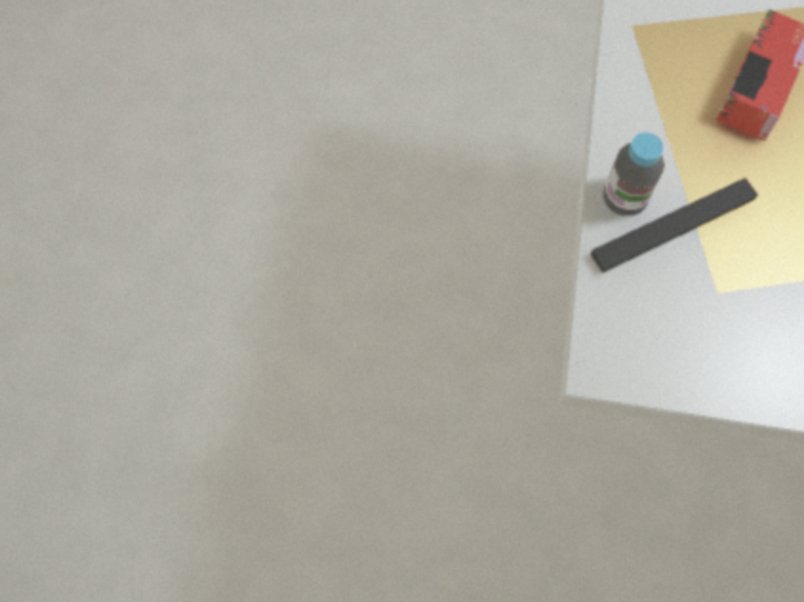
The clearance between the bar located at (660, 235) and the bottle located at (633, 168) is 0.017 m.
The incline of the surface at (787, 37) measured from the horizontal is 0 deg.
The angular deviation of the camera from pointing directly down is 23 deg.
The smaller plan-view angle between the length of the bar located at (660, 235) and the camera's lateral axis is 27 deg.
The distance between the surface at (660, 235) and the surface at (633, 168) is 0.084 m.
